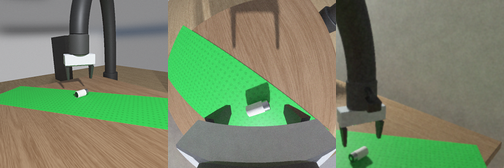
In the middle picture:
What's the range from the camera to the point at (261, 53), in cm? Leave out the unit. 16.9
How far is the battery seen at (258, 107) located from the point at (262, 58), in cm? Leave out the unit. 10.5
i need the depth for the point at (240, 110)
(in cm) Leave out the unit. 19.5
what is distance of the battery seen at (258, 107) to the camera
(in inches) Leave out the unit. 6.4
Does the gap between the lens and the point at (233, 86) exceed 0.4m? no
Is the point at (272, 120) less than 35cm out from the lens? yes
